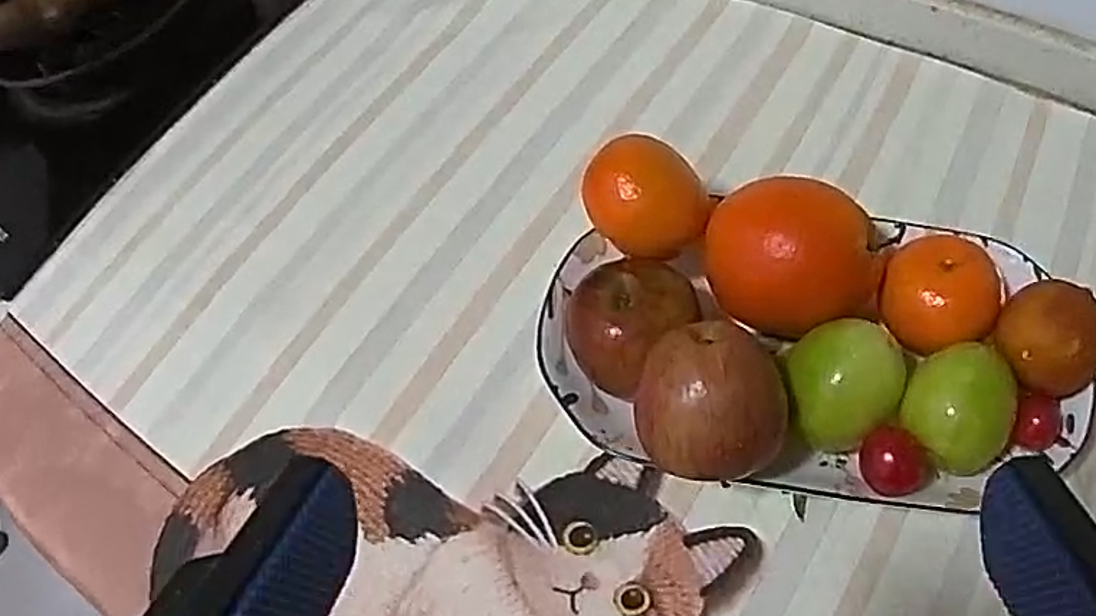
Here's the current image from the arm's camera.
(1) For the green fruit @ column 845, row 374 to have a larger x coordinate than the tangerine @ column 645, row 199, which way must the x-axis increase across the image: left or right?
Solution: right
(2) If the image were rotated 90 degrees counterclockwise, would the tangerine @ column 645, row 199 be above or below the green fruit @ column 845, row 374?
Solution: below
